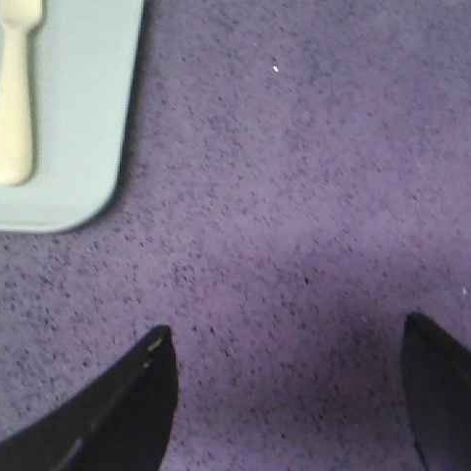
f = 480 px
gripper-frame in-plane end effector move to the fork at (15, 98) (inches; positive means right and down) ... (-6.5, -1.5)
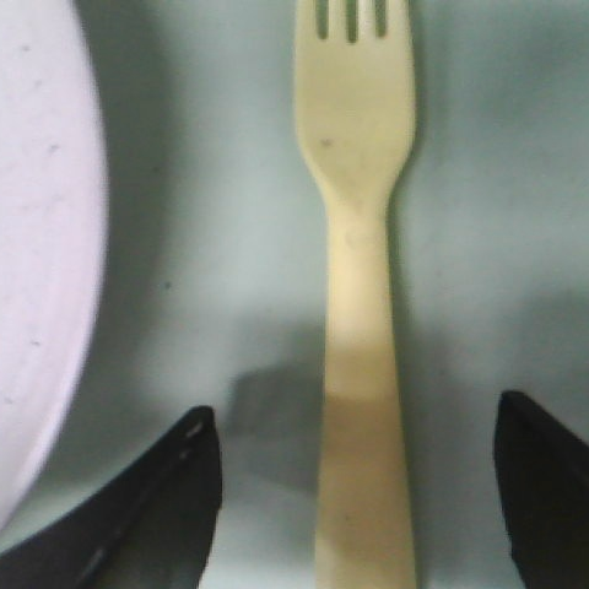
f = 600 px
gripper-frame in-plane end effector move to the fork at (356, 271) (inches; positive means right and down) ... (-0.1, -1.1)
